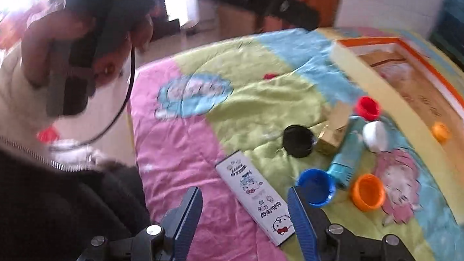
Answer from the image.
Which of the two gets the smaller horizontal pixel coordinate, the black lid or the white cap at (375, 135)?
The black lid.
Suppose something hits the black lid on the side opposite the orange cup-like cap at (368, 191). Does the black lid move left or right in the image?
Right.
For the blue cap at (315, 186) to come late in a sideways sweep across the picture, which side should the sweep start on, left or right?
Left.
